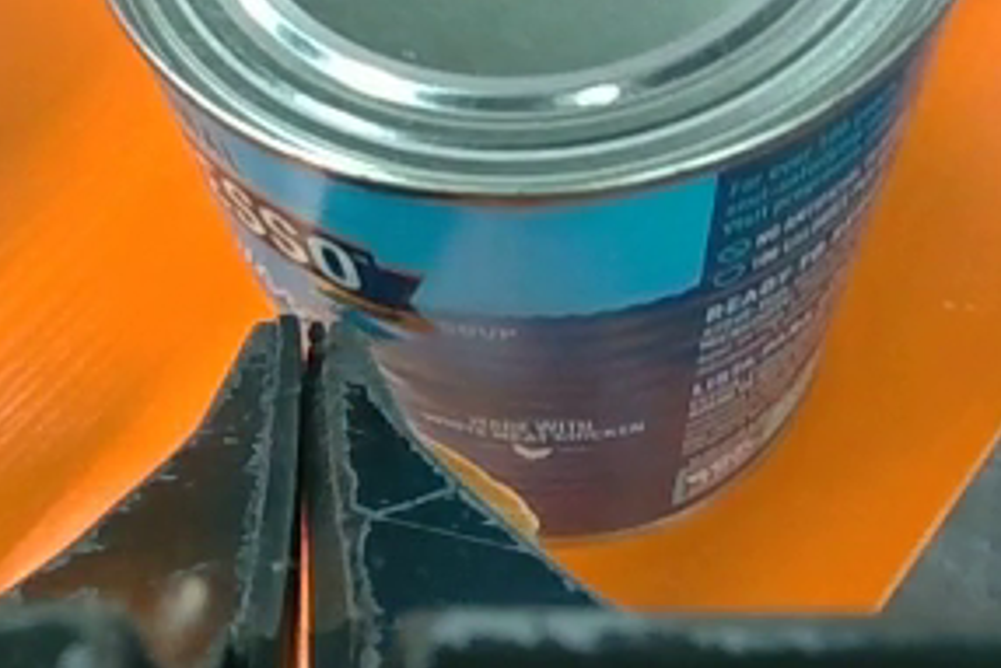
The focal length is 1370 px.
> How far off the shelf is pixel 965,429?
0.0 centimeters.
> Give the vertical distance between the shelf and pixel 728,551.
0.0 centimeters.
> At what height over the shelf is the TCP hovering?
6.8 centimeters.
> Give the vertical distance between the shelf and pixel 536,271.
9.5 centimeters.
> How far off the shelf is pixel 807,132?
10.9 centimeters.
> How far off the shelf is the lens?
20.6 centimeters.
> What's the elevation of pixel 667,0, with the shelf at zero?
11.1 centimeters.
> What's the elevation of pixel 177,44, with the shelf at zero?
11.0 centimeters.
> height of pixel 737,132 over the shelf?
11.0 centimeters.
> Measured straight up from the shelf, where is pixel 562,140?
11.0 centimeters.
